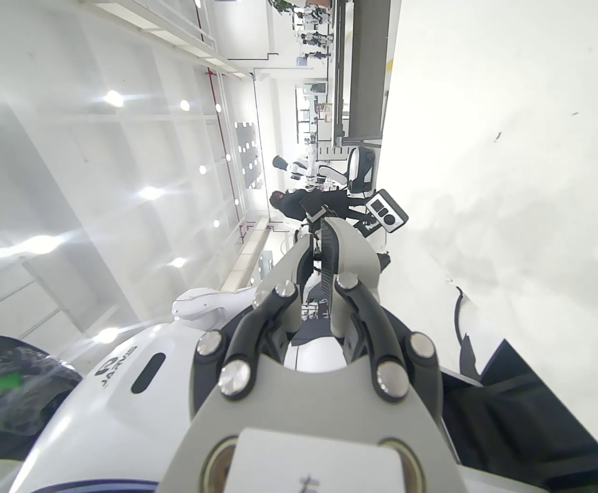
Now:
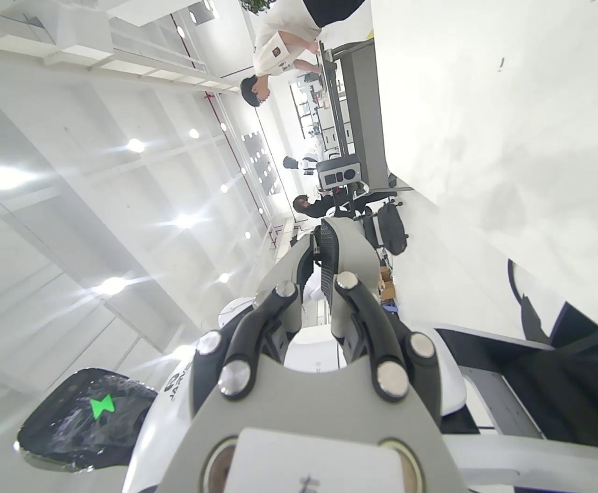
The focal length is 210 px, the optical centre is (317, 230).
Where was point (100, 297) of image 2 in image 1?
[20, 254]
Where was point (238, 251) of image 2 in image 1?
[201, 238]
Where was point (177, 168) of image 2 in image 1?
[156, 135]
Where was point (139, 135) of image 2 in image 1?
[121, 88]
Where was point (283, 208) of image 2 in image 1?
[260, 205]
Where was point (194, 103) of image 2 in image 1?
[192, 75]
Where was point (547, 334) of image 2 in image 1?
[479, 372]
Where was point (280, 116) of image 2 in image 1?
[279, 115]
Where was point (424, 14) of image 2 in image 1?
[441, 73]
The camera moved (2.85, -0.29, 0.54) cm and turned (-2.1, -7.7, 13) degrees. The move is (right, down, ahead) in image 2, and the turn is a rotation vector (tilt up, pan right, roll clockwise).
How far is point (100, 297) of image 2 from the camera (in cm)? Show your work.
Match in image 1: (20, 254)
Lens distortion: small
With the camera's turn undone = (20, 254) rotated by (2.1, 7.7, -13) degrees = (103, 296)
Parallax in x = 103 - 100 = 3 px, too small to triangulate
Estimated depth ≈ 414.7 cm
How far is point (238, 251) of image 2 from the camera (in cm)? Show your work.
Match in image 1: (201, 238)
Lens distortion: small
With the camera's turn undone = (201, 238) rotated by (2.1, 7.7, -13) degrees = (239, 251)
Parallax in x = 239 - 238 = 1 px, too small to triangulate
Estimated depth ≈ 671.8 cm
